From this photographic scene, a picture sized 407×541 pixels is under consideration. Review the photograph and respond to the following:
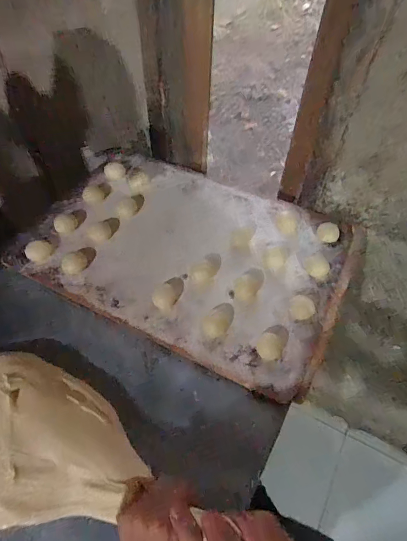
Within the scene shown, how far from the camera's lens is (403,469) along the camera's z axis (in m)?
1.302

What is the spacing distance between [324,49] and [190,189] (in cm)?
36.0

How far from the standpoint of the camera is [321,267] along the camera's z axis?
2.269 ft

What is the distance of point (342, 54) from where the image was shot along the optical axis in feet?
1.954

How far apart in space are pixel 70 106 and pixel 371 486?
163.9 cm

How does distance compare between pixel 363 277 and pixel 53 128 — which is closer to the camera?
pixel 363 277

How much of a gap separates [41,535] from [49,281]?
0.401 metres

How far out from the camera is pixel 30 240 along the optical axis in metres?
0.708

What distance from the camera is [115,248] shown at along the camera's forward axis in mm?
723

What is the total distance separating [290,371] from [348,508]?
1170 mm

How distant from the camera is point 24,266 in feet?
2.233

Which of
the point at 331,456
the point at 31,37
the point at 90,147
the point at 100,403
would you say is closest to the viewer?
the point at 100,403

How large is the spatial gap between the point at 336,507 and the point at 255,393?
1.183 m

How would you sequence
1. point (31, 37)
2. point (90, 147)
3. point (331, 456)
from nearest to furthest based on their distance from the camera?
point (31, 37)
point (90, 147)
point (331, 456)

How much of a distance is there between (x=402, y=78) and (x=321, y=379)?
3.884 feet

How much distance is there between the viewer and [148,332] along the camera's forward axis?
60.5 centimetres

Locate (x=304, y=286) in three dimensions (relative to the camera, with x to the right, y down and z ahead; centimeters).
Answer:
(18.8, 3.0, 66.8)

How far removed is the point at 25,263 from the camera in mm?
684

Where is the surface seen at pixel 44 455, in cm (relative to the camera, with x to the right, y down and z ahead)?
(-20.1, 23.4, 43.6)

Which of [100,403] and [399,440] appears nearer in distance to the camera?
[100,403]

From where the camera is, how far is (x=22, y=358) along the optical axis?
54.3 centimetres

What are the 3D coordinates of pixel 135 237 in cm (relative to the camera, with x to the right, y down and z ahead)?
(-14.2, -6.9, 73.8)

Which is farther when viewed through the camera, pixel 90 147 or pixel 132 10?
pixel 90 147
